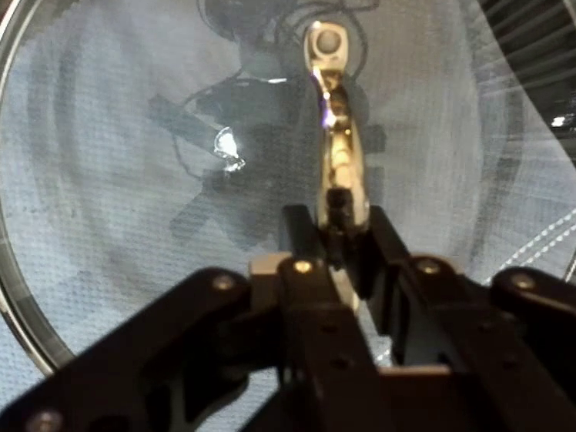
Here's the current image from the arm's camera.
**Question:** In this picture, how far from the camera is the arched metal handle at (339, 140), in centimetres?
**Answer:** I'd estimate 15.5 cm.

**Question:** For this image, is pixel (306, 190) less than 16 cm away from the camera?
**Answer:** no

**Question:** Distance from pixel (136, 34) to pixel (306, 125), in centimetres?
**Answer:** About 10.4 cm, straight-line.

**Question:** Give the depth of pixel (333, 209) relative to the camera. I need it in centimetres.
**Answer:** 15.3 cm.

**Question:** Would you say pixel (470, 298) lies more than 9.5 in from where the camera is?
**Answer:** no

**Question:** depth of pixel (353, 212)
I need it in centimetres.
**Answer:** It's 15.3 cm away.

